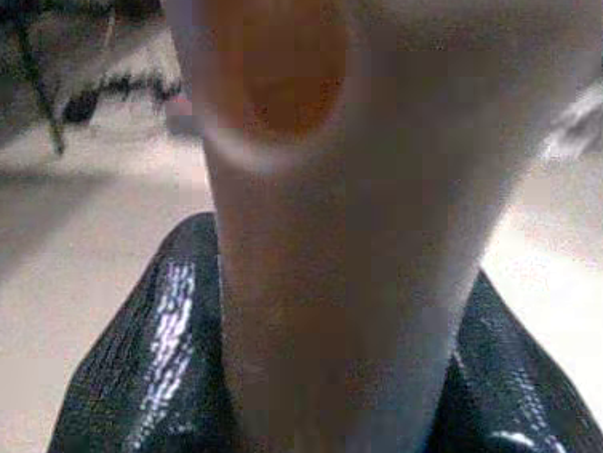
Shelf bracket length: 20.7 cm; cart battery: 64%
Question: please estimate depth for the spot at pixel (173, 320)
I need it in inches. Number only.
Answer: 2.5

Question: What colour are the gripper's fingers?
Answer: The gripper's fingers are black.

Question: Need depth of the spot at pixel (211, 420) from the camera. I need it in inches. Number only.
Answer: 2.4

Question: How far off is the spot at pixel (184, 282) from whoever took this picture, in inches? Number only.
Answer: 2.6

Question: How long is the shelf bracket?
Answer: 20.7 cm

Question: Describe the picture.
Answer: A large, blurry greyish-brown object with an orange-brown rounded patch near its top fills the middle of the view, between two shiny black gripper fingers, with a pale surface and dark clutter behind.

Question: Checking: how far is the spot at pixel (370, 146) from my camera right now, in inches? Number only.
Answer: 2.1

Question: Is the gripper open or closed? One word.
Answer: Open

